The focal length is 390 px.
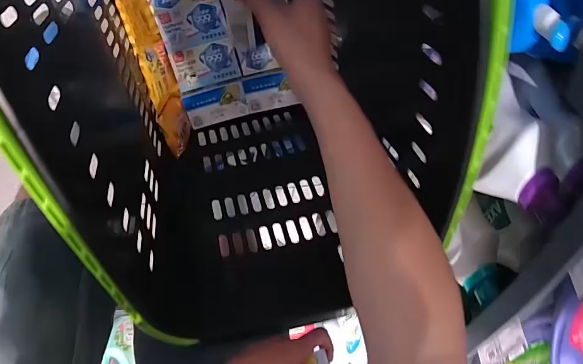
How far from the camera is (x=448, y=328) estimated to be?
237mm

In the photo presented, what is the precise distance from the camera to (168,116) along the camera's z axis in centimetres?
55.5

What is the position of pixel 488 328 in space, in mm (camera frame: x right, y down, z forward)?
(290, 177, 465)

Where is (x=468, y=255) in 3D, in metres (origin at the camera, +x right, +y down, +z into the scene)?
(0.288, 0.096, 0.561)

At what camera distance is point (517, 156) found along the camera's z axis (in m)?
0.43

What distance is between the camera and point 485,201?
67.6 cm

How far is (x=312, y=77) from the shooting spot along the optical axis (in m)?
0.32

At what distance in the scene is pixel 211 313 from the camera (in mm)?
458

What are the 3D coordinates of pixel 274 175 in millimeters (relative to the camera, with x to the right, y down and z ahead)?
(-24, -9, 561)

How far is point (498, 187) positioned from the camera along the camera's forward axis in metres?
0.44

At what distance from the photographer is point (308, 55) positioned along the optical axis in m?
0.32

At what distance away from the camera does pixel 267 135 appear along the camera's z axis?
2.075 feet
